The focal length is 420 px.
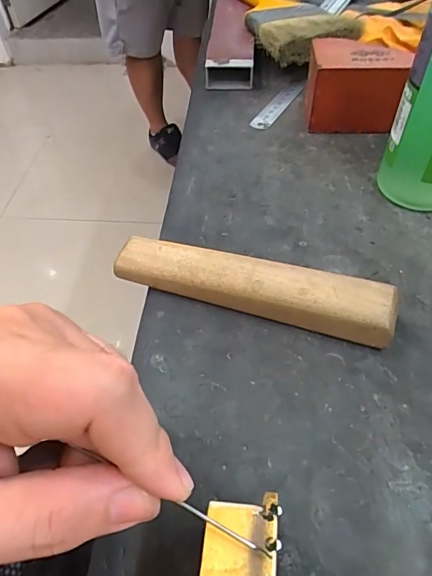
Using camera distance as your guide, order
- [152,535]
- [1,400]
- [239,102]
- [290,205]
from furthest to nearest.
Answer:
[239,102] → [290,205] → [152,535] → [1,400]

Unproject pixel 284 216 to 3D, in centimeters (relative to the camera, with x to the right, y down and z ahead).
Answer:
(5.4, -5.6, 33.0)

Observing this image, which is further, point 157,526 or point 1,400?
point 157,526

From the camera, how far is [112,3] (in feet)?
3.718

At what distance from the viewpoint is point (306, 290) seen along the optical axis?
0.246 meters

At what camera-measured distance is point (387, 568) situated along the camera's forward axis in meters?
0.184

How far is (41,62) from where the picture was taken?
2238 millimetres

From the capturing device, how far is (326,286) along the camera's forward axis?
24.8cm

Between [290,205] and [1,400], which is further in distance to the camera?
[290,205]

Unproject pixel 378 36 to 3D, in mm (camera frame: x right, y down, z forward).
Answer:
(172, -267, 447)

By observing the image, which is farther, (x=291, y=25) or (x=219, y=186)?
(x=291, y=25)

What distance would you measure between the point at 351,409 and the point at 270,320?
0.071 metres

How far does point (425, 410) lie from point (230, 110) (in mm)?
336

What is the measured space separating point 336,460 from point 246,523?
8.3 centimetres

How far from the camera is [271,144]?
1.283ft

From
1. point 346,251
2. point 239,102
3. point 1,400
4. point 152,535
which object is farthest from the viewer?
point 239,102

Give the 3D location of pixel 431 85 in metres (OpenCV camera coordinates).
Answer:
(0.136, -0.128, 0.266)

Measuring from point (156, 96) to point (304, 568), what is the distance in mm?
1569

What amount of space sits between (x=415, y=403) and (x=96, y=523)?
0.176 metres

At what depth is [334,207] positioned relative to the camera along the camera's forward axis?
1.098 feet

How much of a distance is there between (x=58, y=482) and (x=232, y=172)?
0.953ft

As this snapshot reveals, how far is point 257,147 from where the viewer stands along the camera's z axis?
0.387 m

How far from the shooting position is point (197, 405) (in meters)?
0.235
